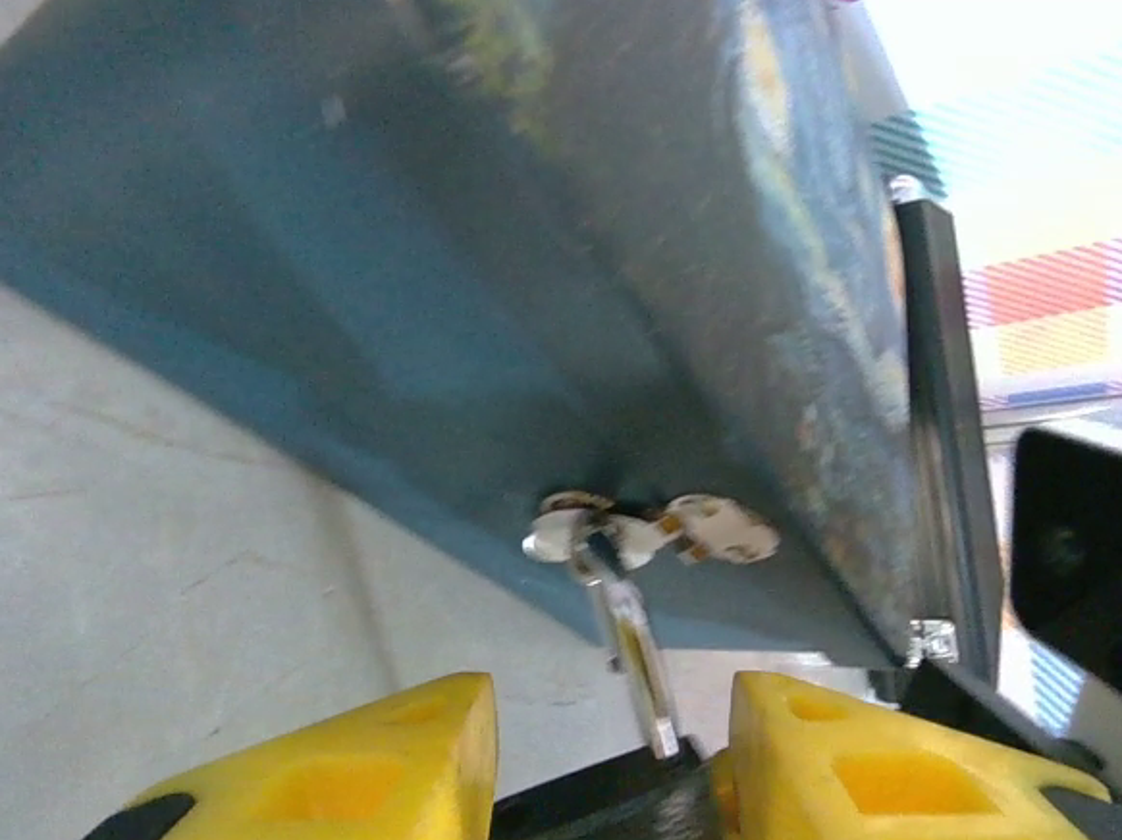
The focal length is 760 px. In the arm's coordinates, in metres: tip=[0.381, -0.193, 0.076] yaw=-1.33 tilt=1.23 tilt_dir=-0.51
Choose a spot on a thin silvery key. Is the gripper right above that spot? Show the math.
Thin silvery key: at (637, 657)
Spot straight below the gripper: (298, 705)
Error right in the image ≈ 0.011 m
Error up in the image ≈ 0.007 m
Image right, in the arm's axes = (cos(yaw), sin(yaw)) = (cos(-1.33), sin(-1.33)) = (0.238, -0.971)
Image up, in the arm's axes = (-sin(yaw), cos(yaw)) = (0.971, 0.238)
Move = error right · image right + error up · image up = 0.011 · (0.238, -0.971) + 0.007 · (0.971, 0.238) = (0.009, -0.009) m
Goal = tip + move = (0.381, -0.193) + (0.009, -0.009) = (0.390, -0.202) m
Distance to move = √(0.009² + (-0.009)²) = 0.013 m
Lined up (within 0.02 m)? 0.013 < 0.02, so yes
